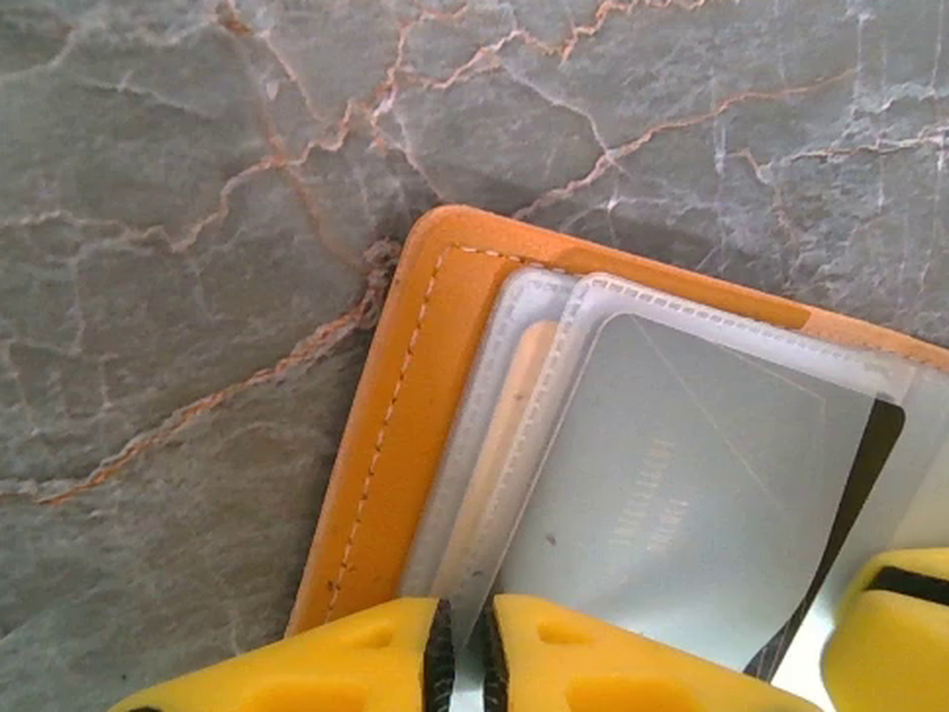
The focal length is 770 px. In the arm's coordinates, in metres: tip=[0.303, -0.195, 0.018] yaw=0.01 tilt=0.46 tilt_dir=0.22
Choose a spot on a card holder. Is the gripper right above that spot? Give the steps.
Card holder: at (393, 430)
Spot straight below the gripper: (453, 616)
Error right in the picture ≈ -0.006 m
Error up in the picture ≈ 0.026 m
Picture right, in the arm's axes = (cos(yaw), sin(yaw)) = (cos(0.01), sin(0.01)) = (1.000, 0.010)
Picture up, in the arm's axes = (-sin(yaw), cos(yaw)) = (-0.010, 1.000)
Move = error right × picture right + error up × picture up = -0.006 × (1.000, 0.010) + 0.026 × (-0.010, 1.000) = (-0.006, 0.026) m
Goal = tip + move = (0.303, -0.195) + (-0.006, 0.026) = (0.297, -0.169) m
Distance to move = √((-0.006)² + 0.026²) = 0.027 m
Lined up (within 0.02 m)? 0.027 ≥ 0.02, so no
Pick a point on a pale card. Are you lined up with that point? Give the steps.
Pale card: at (699, 483)
Spot straight below the gripper: (453, 616)
Error right in the picture ≈ 0.037 m
Error up in the picture ≈ 0.010 m
Picture right, in the arm's axes = (cos(yaw), sin(yaw)) = (cos(0.01), sin(0.01)) = (1.000, 0.010)
Picture up, in the arm's axes = (-sin(yaw), cos(yaw)) = (-0.010, 1.000)
Move = error right × picture right + error up × picture up = 0.037 × (1.000, 0.010) + 0.010 × (-0.010, 1.000) = (0.037, 0.010) m
Goal = tip + move = (0.303, -0.195) + (0.037, 0.010) = (0.340, -0.185) m
Distance to move = √(0.037² + 0.010²) = 0.038 m
Lined up (within 0.02 m)? 0.038 ≥ 0.02, so no
